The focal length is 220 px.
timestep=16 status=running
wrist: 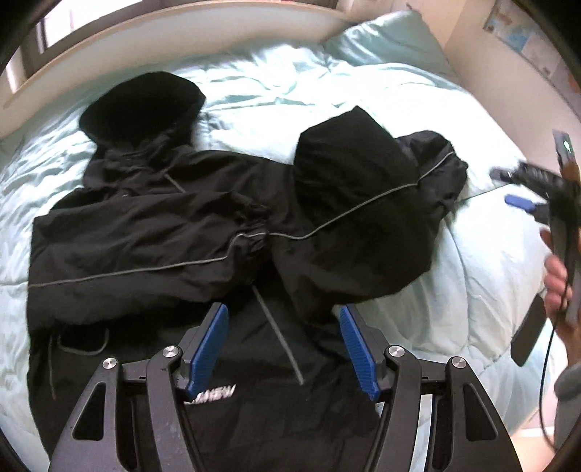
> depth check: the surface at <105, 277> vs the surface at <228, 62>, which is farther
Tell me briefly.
The surface at <228, 62>, by depth.
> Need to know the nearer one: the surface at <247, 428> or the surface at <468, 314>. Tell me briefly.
the surface at <247, 428>
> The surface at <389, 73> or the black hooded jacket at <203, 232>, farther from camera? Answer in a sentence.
The surface at <389, 73> is farther.
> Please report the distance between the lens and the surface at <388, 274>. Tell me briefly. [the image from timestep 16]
239 mm.
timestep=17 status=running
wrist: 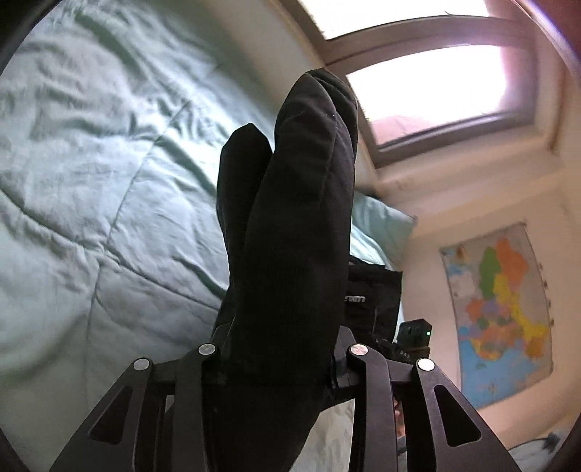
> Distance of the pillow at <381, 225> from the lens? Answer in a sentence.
The pillow at <381, 225> sits about 911 mm away.
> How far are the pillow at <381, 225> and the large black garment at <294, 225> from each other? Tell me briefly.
approx 928 mm
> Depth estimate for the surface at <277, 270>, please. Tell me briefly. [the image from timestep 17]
Estimated at 76 mm.
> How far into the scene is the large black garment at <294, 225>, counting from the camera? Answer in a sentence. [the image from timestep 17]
It's 81 mm away.
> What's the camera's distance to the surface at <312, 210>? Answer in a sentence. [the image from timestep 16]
It's roughly 306 mm from the lens.
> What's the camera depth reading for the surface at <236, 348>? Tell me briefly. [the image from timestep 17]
73 mm or so.
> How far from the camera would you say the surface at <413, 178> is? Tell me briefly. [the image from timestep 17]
Depth: 920 mm.
